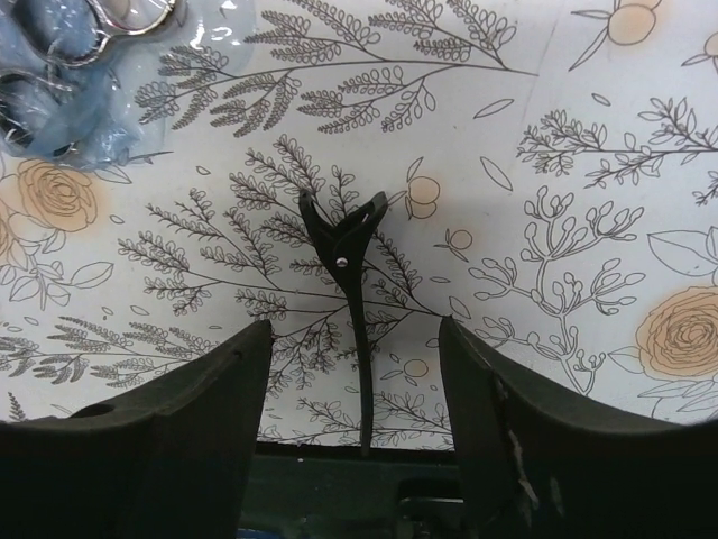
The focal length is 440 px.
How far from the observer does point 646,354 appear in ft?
0.507

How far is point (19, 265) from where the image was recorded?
0.527 ft

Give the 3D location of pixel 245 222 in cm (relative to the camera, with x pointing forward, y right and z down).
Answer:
(14.4, -3.7, -1.7)

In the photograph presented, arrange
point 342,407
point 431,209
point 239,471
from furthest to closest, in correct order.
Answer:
1. point 342,407
2. point 431,209
3. point 239,471

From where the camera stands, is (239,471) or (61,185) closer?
(239,471)

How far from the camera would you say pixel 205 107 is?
0.127 metres

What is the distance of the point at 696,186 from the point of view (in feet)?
0.412

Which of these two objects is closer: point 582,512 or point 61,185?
point 582,512

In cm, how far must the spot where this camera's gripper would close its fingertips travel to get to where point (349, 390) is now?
3.8

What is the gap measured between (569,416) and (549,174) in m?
0.079

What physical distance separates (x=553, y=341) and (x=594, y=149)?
67 millimetres

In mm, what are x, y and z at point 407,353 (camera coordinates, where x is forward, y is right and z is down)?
(164, 18, 29)

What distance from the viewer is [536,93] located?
118 millimetres

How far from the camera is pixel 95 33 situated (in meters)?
0.119

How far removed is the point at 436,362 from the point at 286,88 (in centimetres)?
10.7

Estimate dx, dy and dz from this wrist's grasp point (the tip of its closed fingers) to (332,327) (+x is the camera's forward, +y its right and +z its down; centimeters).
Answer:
(1.2, -0.8, 0.0)

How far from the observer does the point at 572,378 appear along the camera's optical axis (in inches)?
6.41

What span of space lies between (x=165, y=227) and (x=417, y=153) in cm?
8.7

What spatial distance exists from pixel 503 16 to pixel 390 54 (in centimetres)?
2.9

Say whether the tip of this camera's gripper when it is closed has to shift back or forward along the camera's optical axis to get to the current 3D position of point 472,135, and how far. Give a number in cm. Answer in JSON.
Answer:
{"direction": "back", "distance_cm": 2.5}

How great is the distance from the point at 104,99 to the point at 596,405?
0.147m

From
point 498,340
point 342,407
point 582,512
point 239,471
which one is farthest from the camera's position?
point 342,407

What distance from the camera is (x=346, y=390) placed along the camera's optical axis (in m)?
0.176

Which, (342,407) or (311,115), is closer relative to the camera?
(311,115)

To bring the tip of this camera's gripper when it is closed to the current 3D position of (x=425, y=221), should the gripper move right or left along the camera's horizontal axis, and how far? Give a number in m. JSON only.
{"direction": "right", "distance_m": 0.022}

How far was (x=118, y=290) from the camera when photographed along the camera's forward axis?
0.532ft

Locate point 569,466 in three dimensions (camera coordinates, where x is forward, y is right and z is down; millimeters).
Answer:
(60, 29, 26)
